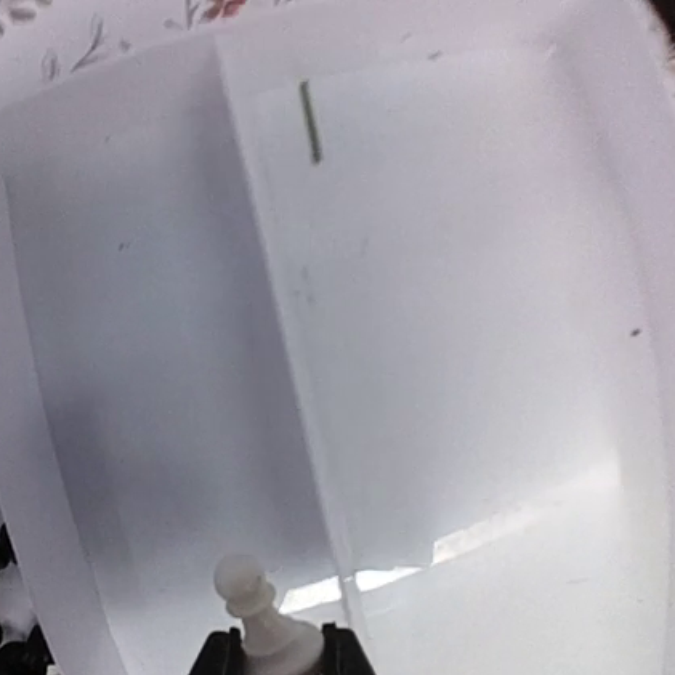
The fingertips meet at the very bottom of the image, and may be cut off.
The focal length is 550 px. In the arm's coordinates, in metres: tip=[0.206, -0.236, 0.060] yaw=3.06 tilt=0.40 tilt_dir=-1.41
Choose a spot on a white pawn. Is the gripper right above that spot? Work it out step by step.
White pawn: at (281, 646)
Spot straight below the gripper: (301, 550)
Error right in the image ≈ 0.001 m
Error up in the image ≈ 0.008 m (as if seen from straight overhead; perspective puts the point's pixel below the landing spot)
Image right, in the arm's axes = (cos(yaw), sin(yaw)) = (cos(3.06), sin(3.06)) = (-0.997, 0.082)
Image up, in the arm's axes = (-sin(yaw), cos(yaw)) = (-0.082, -0.997)
Move = error right × image right + error up × image up = 0.001 × (-0.997, 0.082) + 0.008 × (-0.082, -0.997) = (-0.002, -0.008) m
Target = tip + move = (0.206, -0.236) + (-0.002, -0.008) = (0.204, -0.244) m
Length of the move = √((-0.002)² + (-0.008)²) = 0.008 m
Lined up (within 0.02 m)? 0.008 < 0.02, so yes
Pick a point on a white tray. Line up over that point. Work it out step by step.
White tray: at (364, 367)
Spot straight below the gripper: (301, 550)
Error right in the image ≈ 0.016 m
Error up in the image ≈ 0.050 m
Image right, in the arm's axes = (cos(yaw), sin(yaw)) = (cos(3.06), sin(3.06)) = (-0.997, 0.082)
Image up, in the arm's axes = (-sin(yaw), cos(yaw)) = (-0.082, -0.997)
Move = error right × image right + error up × image up = 0.016 × (-0.997, 0.082) + 0.050 × (-0.082, -0.997) = (-0.020, -0.049) m
Target = tip + move = (0.206, -0.236) + (-0.020, -0.049) = (0.186, -0.285) m
Length of the move = √((-0.020)² + (-0.049)²) = 0.053 m
Already lined up (within 0.02 m)? 0.053 ≥ 0.02, so no
